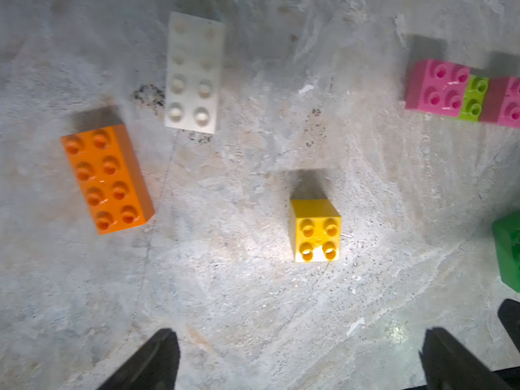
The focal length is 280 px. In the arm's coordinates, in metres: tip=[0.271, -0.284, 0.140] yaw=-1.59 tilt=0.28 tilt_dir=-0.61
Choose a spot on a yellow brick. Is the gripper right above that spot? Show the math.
Yellow brick: at (314, 214)
Going straight down, the gripper lands at: (274, 206)
Gap right in the image: about 0.027 m
Gap up in the image: about 0.005 m, ignoring height (the point only appears below the landing spot because of the viewpoint)
Image right, in the arm's axes = (cos(yaw), sin(yaw)) = (cos(-1.59), sin(-1.59)) = (-0.019, -1.000)
Image up, in the arm's axes = (-sin(yaw), cos(yaw)) = (1.000, -0.019)
Move = gap right * image right + gap up * image up = 0.027 * (-0.019, -1.000) + 0.005 * (1.000, -0.019) = (0.004, -0.027) m
New position = tip + move = (0.271, -0.284) + (0.004, -0.027) = (0.275, -0.311) m
Length of the move = sqrt(0.004^2 + (-0.027)^2) = 0.027 m
Lined up (within 0.02 m)? 0.027 >= 0.02, so no
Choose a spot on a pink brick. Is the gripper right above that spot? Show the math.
Pink brick: at (438, 79)
Going straight down, the gripper lands at: (274, 206)
Gap right in the image: about 0.110 m
Gap up in the image: about 0.089 m
Image right, in the arm's axes = (cos(yaw), sin(yaw)) = (cos(-1.59), sin(-1.59)) = (-0.019, -1.000)
Image up, in the arm's axes = (-sin(yaw), cos(yaw)) = (1.000, -0.019)
Move = gap right * image right + gap up * image up = 0.110 * (-0.019, -1.000) + 0.089 * (1.000, -0.019) = (0.087, -0.112) m
New position = tip + move = (0.271, -0.284) + (0.087, -0.112) = (0.358, -0.396) m
Length of the move = sqrt(0.087^2 + (-0.112)^2) = 0.142 m
Lined up (within 0.02 m)? 0.142 >= 0.02, so no
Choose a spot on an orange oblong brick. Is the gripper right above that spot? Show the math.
Orange oblong brick: at (99, 152)
Going straight down, the gripper lands at: (274, 206)
Gap right in the image: about -0.112 m
Gap up in the image: about 0.047 m
Image right, in the arm's axes = (cos(yaw), sin(yaw)) = (cos(-1.59), sin(-1.59)) = (-0.019, -1.000)
Image up, in the arm's axes = (-sin(yaw), cos(yaw)) = (1.000, -0.019)
Move = gap right * image right + gap up * image up = -0.112 * (-0.019, -1.000) + 0.047 * (1.000, -0.019) = (0.049, 0.111) m
New position = tip + move = (0.271, -0.284) + (0.049, 0.111) = (0.320, -0.173) m
Length of the move = sqrt(0.049^2 + 0.111^2) = 0.121 m
Lined up (within 0.02 m)? 0.121 >= 0.02, so no
